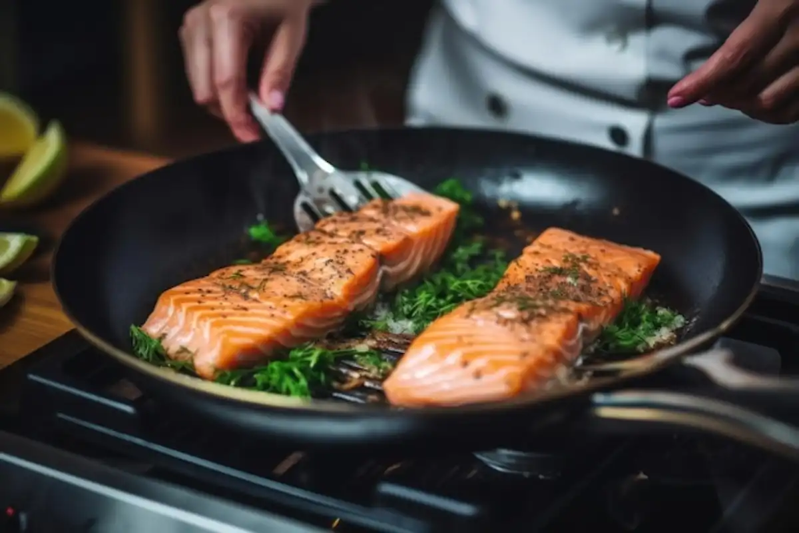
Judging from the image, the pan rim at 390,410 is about 24.7 cm long.
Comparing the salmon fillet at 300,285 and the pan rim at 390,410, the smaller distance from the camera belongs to the pan rim.
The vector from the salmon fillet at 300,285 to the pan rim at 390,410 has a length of 15.3 cm.
